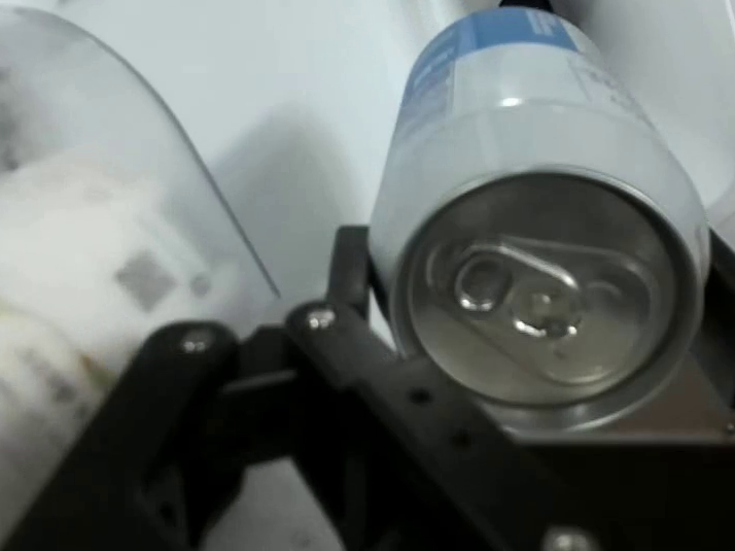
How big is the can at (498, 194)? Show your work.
Actual size ≈ 9.4 cm
Opposite edges: (412, 69), (640, 402)
Apparent size = √((640 − 412)² + (402 − 69)²) = 404 px
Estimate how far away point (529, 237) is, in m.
0.14
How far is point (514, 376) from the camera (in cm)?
15.1
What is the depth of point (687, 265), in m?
0.14
